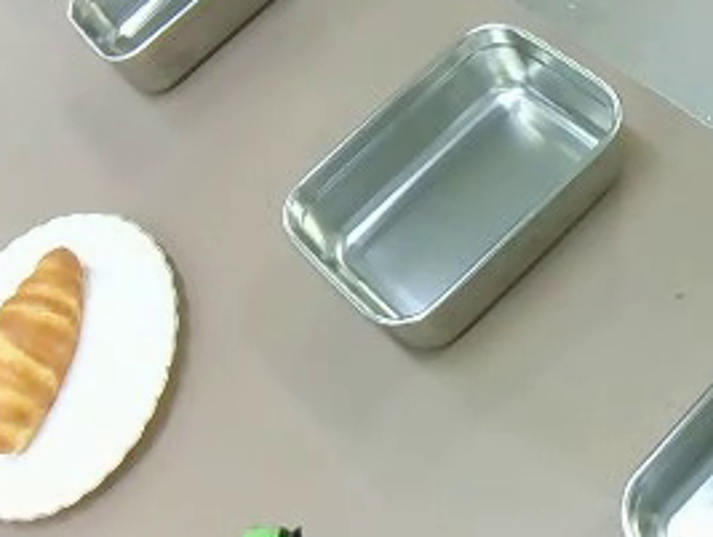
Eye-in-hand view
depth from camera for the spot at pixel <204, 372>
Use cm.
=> Around 59 centimeters
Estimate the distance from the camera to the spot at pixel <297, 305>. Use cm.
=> Around 59 centimeters
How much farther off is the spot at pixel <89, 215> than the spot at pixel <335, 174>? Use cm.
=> Around 13 centimeters
